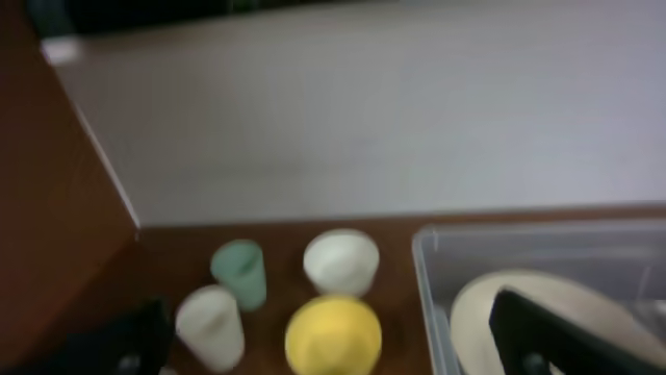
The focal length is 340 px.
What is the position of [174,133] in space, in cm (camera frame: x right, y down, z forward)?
(-30.9, -10.5, 64.9)

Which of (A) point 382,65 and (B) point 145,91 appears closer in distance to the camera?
(A) point 382,65

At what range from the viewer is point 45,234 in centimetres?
56.6

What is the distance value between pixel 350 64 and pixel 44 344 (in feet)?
2.185

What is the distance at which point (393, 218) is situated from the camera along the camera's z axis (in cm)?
69.3

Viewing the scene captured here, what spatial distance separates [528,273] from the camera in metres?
0.436

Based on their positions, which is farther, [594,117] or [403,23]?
[594,117]

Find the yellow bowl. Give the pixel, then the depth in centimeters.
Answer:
[333, 335], 46.9 centimeters

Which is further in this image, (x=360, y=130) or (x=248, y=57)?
(x=360, y=130)

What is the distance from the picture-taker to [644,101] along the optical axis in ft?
1.798

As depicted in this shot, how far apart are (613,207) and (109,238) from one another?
39.50 inches

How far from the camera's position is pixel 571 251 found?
417mm

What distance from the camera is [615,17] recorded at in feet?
1.607

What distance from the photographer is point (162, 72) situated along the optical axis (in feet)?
1.933

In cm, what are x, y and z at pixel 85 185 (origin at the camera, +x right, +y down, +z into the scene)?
(-48.4, -0.5, 65.0)

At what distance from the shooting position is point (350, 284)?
507mm

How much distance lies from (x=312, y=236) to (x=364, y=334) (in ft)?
0.847

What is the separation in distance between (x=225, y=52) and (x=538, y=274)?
1.892ft
